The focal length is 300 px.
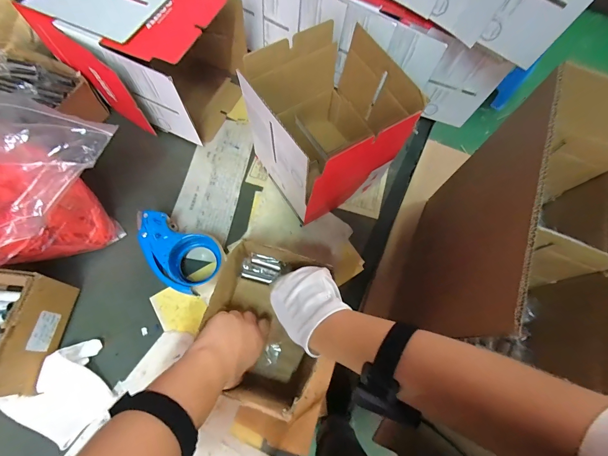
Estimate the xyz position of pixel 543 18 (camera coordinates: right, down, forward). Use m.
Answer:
(0.314, -0.275, 0.396)

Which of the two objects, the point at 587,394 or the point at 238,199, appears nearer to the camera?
the point at 587,394

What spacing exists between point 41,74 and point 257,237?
476mm

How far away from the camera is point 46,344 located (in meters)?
0.413

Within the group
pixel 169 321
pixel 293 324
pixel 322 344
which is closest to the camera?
pixel 322 344

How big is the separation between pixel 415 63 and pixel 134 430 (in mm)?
616

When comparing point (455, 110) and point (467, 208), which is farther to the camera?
point (455, 110)

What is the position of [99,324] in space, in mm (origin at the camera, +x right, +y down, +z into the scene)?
(-313, 148, 461)

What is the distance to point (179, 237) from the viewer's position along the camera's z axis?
1.500 feet

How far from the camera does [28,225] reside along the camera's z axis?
0.389 metres

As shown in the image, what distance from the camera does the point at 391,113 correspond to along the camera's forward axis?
46.3cm

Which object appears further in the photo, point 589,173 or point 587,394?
point 589,173

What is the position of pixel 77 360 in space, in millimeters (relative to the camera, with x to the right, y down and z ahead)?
(-320, 187, 424)

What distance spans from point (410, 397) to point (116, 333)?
42.7 cm

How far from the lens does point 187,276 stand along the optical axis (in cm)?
49.9

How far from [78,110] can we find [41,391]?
1.462 feet

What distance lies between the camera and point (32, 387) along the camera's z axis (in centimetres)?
39.7

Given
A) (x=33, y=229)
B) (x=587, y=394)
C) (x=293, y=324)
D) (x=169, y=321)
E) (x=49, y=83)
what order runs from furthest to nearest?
(x=49, y=83) > (x=169, y=321) > (x=33, y=229) > (x=293, y=324) > (x=587, y=394)

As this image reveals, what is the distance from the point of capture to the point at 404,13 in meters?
0.476

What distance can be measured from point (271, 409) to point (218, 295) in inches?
6.26

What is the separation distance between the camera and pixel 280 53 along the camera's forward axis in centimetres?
43.3

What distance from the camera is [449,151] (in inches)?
30.46

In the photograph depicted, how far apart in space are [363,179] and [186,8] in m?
0.382
